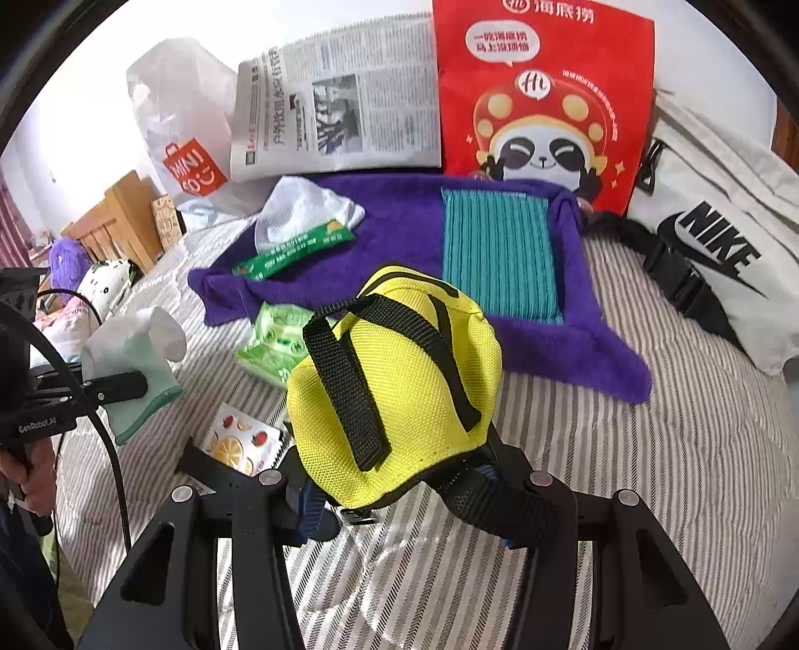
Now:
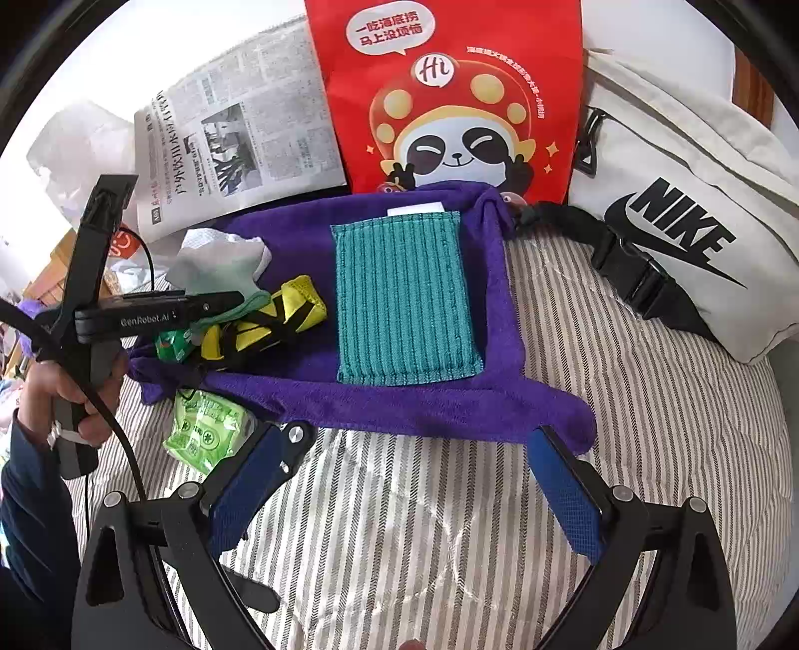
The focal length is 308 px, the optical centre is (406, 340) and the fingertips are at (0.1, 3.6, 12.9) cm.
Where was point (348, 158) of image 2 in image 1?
[447, 143]
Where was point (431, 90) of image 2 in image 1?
[529, 100]
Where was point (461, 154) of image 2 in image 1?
[546, 158]
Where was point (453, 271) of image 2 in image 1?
[543, 243]
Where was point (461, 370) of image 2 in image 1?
[545, 319]
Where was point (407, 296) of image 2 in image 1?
[506, 254]
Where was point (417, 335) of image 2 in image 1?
[512, 285]
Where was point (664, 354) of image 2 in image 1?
[699, 347]
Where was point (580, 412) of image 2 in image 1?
[641, 368]
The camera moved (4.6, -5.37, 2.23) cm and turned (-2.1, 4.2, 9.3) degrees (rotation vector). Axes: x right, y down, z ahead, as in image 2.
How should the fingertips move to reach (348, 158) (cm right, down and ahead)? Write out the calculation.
Same point in image 1: (447, 143)
Lens distortion: too large to triangulate
Estimated depth ~ 26.5 cm
Right of the camera ~ -5.8 cm
Down from the camera ~ -18.1 cm
Offset = (right, down, depth) - fingertips = (-5.8, -18.1, 26.5) - (0.1, 3.6, 12.9) = (-5.9, -21.7, 13.6) cm
Between the fingers? no
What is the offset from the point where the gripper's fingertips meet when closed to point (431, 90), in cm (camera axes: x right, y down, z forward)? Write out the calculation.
Same point in image 1: (529, 100)
Lens distortion: too large to triangulate
Estimated depth ~ 19.7 cm
Right of the camera ~ 2.2 cm
Down from the camera ~ -21.1 cm
Offset = (right, down, depth) - fingertips = (2.2, -21.1, 19.7) - (0.1, 3.6, 12.9) = (2.1, -24.7, 6.8) cm
Between the fingers? no
